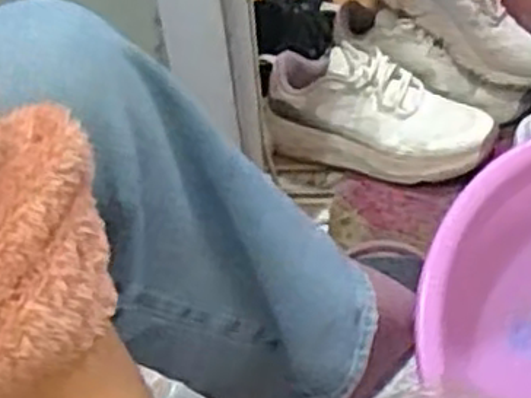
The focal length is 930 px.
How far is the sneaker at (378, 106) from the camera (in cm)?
98.8
